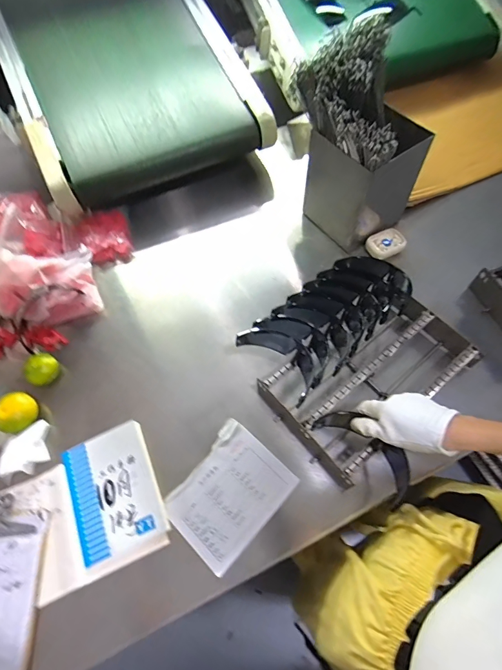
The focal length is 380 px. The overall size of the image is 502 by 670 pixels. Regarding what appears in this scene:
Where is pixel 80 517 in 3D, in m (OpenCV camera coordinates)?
(-0.252, 0.270, 0.556)

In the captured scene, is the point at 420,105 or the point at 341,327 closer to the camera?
the point at 341,327

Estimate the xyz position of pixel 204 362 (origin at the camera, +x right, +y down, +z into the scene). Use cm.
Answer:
(-8.4, 5.0, 68.4)

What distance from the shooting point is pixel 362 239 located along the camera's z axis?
2.559ft

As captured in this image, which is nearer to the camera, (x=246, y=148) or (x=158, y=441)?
(x=158, y=441)

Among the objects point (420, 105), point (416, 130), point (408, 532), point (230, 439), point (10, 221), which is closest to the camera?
point (408, 532)

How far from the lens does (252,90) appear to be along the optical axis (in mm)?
815

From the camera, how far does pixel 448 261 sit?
1070mm

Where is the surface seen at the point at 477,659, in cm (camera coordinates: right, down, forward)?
(12.4, 17.7, 20.6)

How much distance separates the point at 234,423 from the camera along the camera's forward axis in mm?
619

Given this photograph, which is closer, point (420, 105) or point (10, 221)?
point (10, 221)

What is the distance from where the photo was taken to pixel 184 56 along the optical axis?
85.7cm

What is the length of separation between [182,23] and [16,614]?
119.7 cm

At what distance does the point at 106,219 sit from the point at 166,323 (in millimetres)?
288

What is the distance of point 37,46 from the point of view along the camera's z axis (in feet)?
2.780

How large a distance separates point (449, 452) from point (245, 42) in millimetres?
1233

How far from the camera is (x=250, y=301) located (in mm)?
753

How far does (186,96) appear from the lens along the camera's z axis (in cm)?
82.0

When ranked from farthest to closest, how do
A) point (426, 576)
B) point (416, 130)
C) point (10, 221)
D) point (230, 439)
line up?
point (10, 221)
point (416, 130)
point (230, 439)
point (426, 576)

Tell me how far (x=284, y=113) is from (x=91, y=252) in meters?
0.619

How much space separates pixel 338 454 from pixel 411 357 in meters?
0.297

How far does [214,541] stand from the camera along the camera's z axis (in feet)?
1.787

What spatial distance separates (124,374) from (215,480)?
25.2 centimetres
